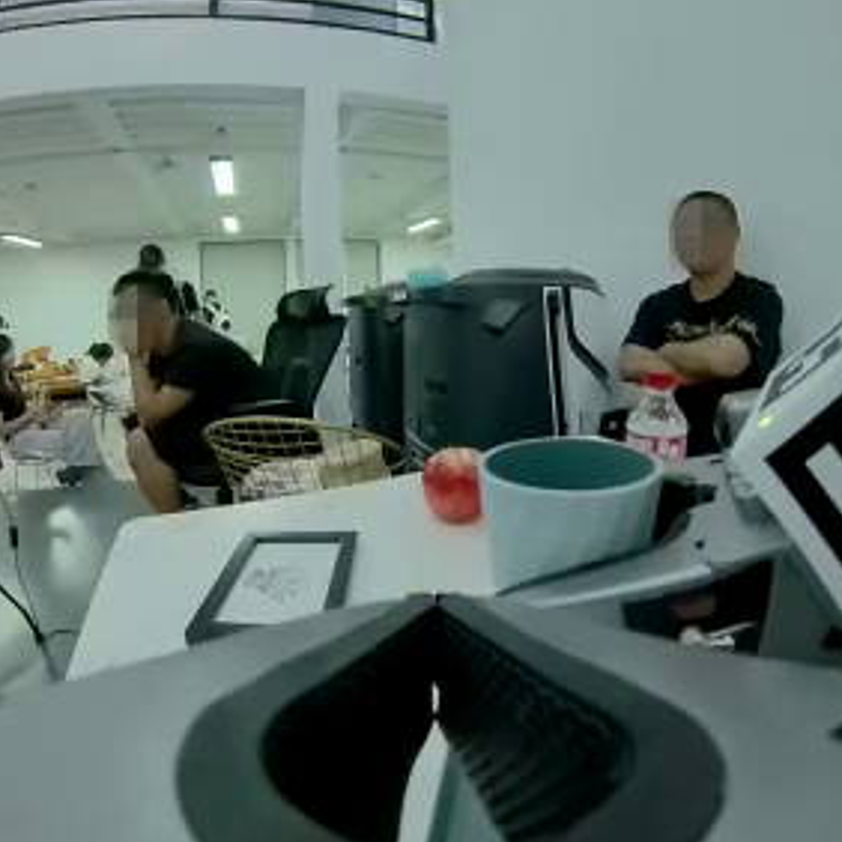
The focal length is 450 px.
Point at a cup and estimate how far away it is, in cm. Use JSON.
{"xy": [571, 506], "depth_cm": 15.7}
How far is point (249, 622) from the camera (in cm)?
29.7
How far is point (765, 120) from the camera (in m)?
1.04
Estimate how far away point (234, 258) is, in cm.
528.2
